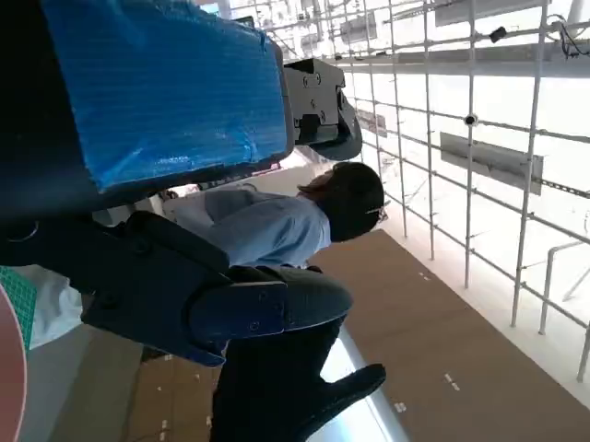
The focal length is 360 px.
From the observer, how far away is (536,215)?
2599 millimetres

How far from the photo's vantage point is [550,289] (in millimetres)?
2595

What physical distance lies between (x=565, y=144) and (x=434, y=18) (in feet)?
4.708

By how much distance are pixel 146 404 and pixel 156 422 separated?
6.75 inches

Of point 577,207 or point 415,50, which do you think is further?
point 415,50

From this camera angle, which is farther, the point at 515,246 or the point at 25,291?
the point at 515,246

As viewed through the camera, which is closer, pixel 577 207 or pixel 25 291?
pixel 25 291

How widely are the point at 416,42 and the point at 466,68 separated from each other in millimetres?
669

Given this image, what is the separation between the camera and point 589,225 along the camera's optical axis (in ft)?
7.475

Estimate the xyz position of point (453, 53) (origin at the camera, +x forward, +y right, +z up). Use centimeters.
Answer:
(284.4, 126.3, 134.7)

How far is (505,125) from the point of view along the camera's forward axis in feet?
8.530

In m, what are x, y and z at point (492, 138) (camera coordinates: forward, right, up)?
(2.753, 1.525, 0.652)

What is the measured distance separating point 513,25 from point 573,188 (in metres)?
1.137

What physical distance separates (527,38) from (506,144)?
0.707 meters

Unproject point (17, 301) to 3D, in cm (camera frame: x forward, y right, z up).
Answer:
(43.4, -33.5, -9.5)

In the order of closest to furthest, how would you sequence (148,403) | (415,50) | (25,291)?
(25,291) < (148,403) < (415,50)

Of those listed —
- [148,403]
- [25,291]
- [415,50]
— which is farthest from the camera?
[415,50]

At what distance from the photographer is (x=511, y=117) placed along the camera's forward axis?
256.0 centimetres

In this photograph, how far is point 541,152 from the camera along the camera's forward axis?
8.022 ft

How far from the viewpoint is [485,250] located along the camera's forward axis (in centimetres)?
309.8

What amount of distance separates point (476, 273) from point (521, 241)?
58.0 centimetres

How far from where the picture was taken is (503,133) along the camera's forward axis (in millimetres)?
2653

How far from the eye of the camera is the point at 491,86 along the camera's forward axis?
2628mm
